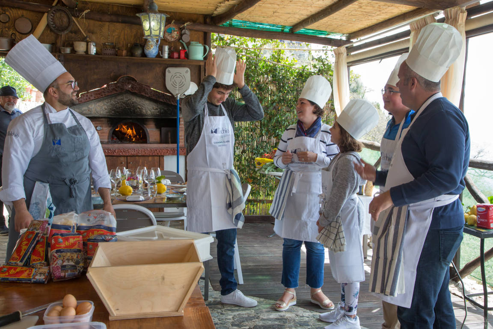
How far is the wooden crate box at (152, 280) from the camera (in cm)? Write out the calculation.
Opposite edges: (86, 274), (202, 274)
True size ≈ 34.5 cm
Apparent size = 202 - 86 = 116 px
Focal length ≈ 410 px
Depth = focal length · true size / apparent size = 410 · 34.5 / 116 = 121.9 cm
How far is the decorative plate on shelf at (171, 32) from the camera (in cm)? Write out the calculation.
Opposite edges: (172, 23), (172, 42)
True size ≈ 28.6 cm
Apparent size = 42 - 23 = 19 px
Depth = focal length · true size / apparent size = 410 · 28.6 / 19 = 617.2 cm
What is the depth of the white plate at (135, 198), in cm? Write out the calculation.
Opposite edges: (116, 198), (151, 198)
True size ≈ 29.6 cm
Apparent size = 151 - 116 = 35 px
Depth = focal length · true size / apparent size = 410 · 29.6 / 35 = 346.7 cm
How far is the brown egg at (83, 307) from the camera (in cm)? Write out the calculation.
Opposite edges: (75, 308), (91, 308)
True size ≈ 4.4 cm
Apparent size = 91 - 75 = 16 px
Depth = focal length · true size / apparent size = 410 · 4.4 / 16 = 112.8 cm
